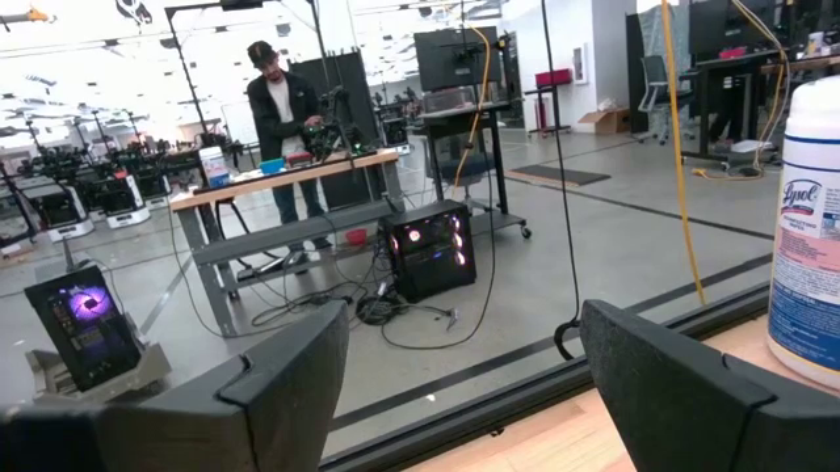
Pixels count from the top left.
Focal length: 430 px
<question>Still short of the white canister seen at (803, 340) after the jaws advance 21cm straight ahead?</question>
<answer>Nope</answer>
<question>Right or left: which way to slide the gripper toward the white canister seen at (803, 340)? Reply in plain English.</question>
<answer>Right, no doubt.</answer>
